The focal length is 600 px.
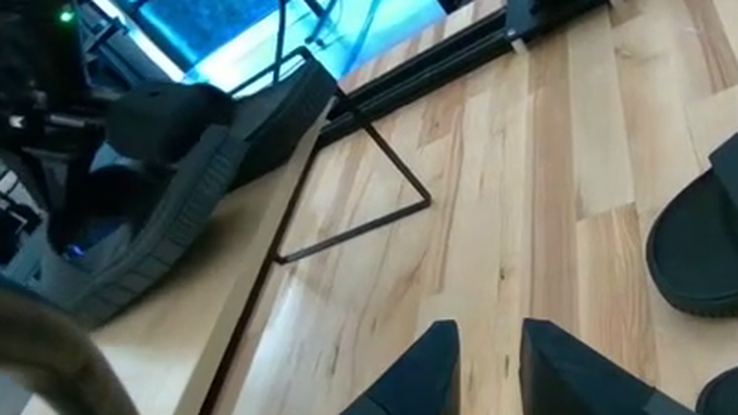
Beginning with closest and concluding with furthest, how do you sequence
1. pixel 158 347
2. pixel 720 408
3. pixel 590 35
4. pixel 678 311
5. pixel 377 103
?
pixel 720 408
pixel 678 311
pixel 158 347
pixel 590 35
pixel 377 103

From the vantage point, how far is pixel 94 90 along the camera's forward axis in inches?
14.33

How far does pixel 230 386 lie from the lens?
0.565 metres

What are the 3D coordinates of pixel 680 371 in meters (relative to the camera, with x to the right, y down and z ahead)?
(0.162, 0.085, 0.287)

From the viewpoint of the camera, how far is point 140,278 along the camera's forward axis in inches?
15.14

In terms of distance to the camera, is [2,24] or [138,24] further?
[138,24]

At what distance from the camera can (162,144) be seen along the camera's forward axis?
34.0 centimetres

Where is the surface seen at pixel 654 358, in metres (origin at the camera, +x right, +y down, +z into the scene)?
(0.154, 0.082, 0.302)

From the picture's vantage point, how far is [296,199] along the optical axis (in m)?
0.764

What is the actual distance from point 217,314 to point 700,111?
1.159 ft

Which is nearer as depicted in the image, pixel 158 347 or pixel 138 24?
pixel 158 347

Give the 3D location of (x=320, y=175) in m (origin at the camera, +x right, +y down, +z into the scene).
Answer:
(-0.059, -0.039, 0.767)

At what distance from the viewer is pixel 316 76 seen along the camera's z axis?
1.350ft

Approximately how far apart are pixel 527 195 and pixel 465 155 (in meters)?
0.117

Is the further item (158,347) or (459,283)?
(459,283)

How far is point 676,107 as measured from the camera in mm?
425

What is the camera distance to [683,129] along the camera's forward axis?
40.4 centimetres

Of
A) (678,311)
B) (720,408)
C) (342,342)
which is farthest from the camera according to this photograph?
(342,342)

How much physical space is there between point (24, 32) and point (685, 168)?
1.293 ft

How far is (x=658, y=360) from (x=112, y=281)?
0.330 metres

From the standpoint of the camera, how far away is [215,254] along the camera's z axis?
39.1 centimetres

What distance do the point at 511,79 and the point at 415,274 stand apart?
25.1cm

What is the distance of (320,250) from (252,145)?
0.245 m
